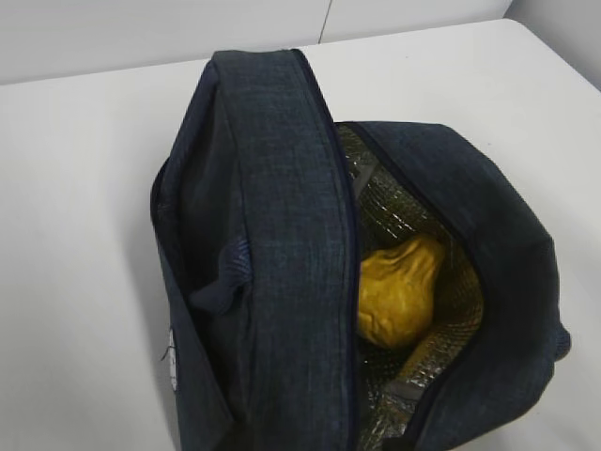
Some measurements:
Tell me how far into the scene the pear at (398, 289) sits, measured from the camera. Measure in inches.
about 12.9 in
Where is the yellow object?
It is inside the dark blue bag.
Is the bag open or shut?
Open
How much distance separates the camera from the point at (568, 306), in inches?
about 16.4 in
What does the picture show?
An open dark blue fabric bag with a shiny lining sits on a white surface, with a yellowish, lumpy, pear-shaped object inside.
